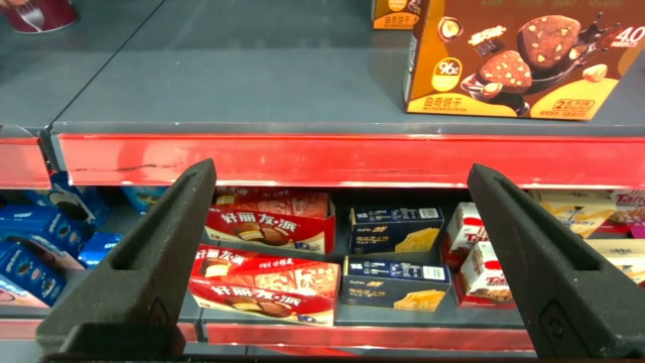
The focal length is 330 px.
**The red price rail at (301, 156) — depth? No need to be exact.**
~254 millimeters

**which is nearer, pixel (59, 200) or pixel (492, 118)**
Pixel (492, 118)

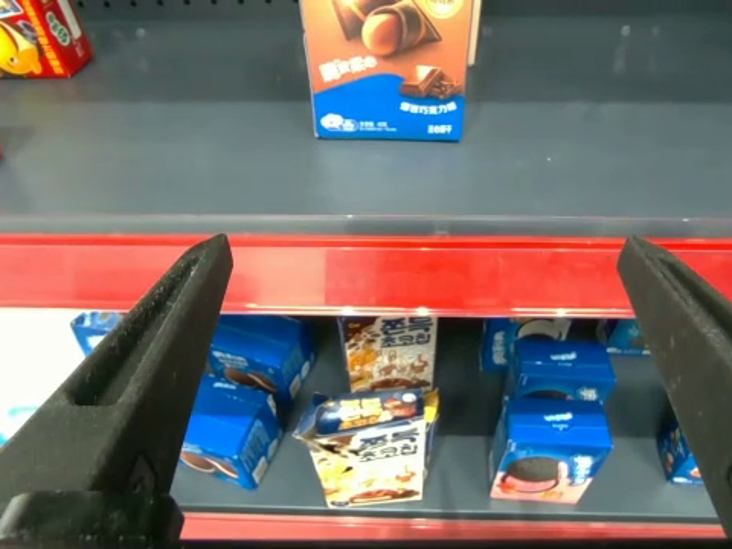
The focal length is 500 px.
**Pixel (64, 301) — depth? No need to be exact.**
~255 millimeters

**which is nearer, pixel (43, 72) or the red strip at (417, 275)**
The red strip at (417, 275)

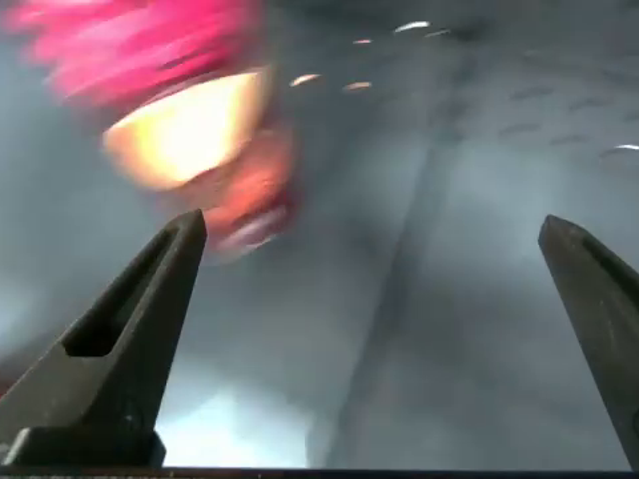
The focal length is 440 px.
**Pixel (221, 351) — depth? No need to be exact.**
~215 millimeters

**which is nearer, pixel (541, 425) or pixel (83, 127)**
Pixel (541, 425)

